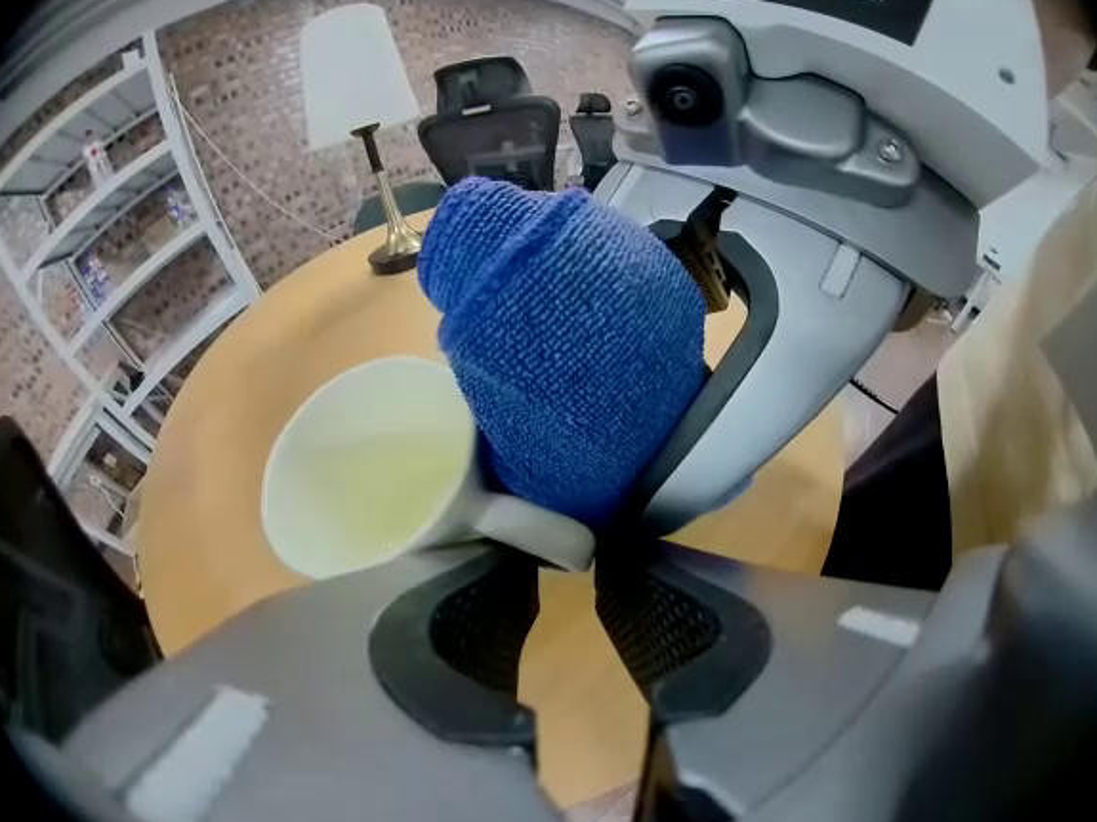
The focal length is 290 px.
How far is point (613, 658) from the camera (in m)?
0.107
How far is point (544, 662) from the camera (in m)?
0.107
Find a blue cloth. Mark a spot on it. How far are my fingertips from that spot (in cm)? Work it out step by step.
Where the fingertips would meet: pixel (582, 529), depth ≈ 11.0 cm
Blue cloth: pixel (573, 317), depth ≈ 6.8 cm
Ahead = object depth − fingertip depth = 6.8 − 11.0 = -4.2 cm
Right of the fingertips ≈ -0.5 cm
Down from the fingertips ≈ -7.3 cm
Straight-line distance = √(ahead² + right² + down²) = √((-4.2)² + (-0.5)² + (-7.3)²) = 8.4 cm
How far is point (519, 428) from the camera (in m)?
0.080
